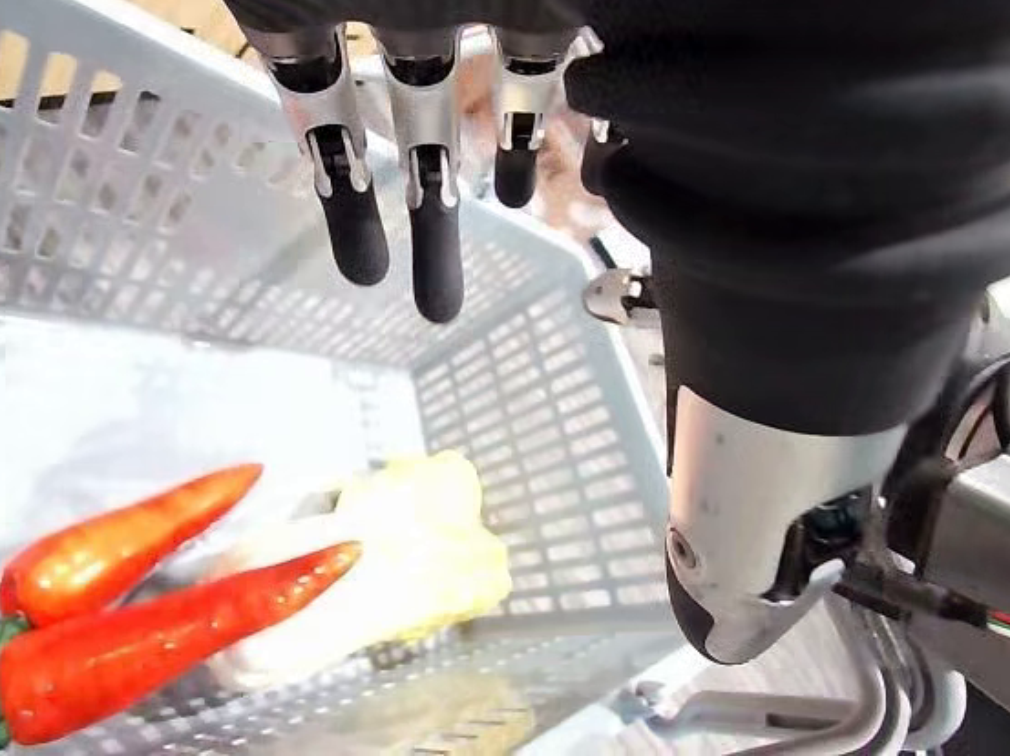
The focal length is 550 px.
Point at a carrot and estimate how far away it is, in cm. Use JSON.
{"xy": [90, 583], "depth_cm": 23.2}
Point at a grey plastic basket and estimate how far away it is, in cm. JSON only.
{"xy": [126, 316], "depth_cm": 31.8}
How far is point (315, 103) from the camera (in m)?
0.12
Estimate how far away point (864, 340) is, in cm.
6.7
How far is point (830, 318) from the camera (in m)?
0.07
